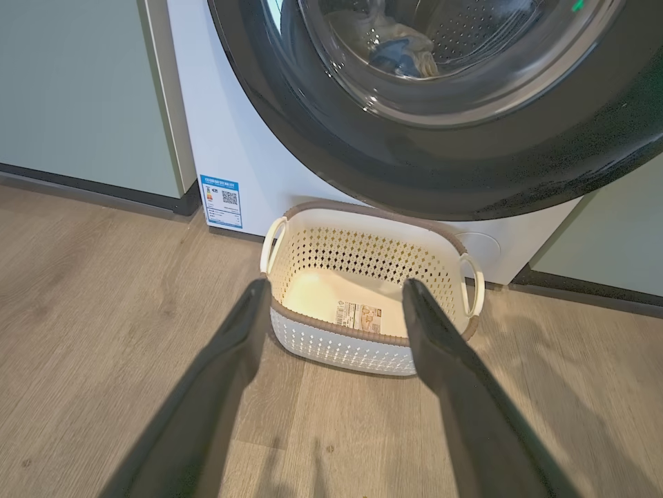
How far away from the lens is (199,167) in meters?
0.563

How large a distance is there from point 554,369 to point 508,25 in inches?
21.16

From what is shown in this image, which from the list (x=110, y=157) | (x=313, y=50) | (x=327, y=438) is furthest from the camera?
(x=110, y=157)

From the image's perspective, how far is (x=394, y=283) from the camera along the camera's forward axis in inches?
25.20

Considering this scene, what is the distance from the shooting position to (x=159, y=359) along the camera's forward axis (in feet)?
1.702

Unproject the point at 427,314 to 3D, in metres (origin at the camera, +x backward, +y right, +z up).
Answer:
(-0.083, 0.023, -0.016)

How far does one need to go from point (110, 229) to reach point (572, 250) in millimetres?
864

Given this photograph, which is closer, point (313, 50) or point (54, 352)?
point (313, 50)

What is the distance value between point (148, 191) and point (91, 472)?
0.439 meters

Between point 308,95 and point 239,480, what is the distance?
1.576ft

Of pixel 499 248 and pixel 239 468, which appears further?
pixel 499 248

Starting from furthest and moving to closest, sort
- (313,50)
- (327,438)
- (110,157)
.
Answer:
(110,157)
(327,438)
(313,50)

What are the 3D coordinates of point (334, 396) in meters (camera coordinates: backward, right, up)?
(-0.503, 0.005, -0.217)

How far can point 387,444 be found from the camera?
0.466m

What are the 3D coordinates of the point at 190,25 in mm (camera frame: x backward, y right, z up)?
(-402, -171, 270)

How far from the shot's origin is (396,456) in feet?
1.496

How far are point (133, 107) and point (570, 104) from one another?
0.573 m

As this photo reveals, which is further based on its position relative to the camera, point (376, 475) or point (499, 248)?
point (499, 248)

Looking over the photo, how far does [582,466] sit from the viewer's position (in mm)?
472

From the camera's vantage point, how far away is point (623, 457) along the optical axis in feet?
1.596

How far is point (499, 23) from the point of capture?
348mm

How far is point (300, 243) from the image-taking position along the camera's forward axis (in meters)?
0.590

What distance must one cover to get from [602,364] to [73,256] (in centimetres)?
99.2
